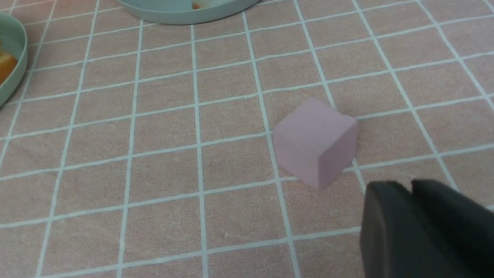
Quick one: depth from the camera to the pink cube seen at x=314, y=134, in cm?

About 25.8 centimetres.

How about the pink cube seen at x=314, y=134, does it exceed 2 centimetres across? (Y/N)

Y.

